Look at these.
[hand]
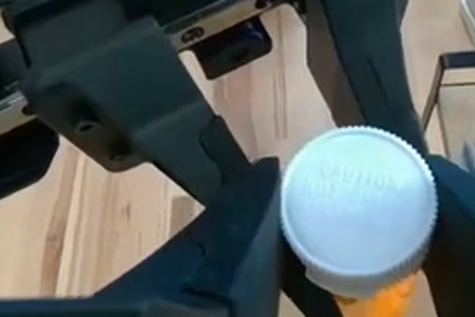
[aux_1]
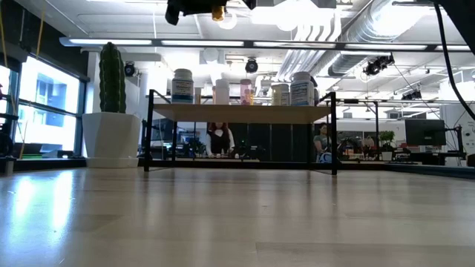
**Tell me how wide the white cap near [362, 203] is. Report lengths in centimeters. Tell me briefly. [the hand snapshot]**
Roughly 3 cm.

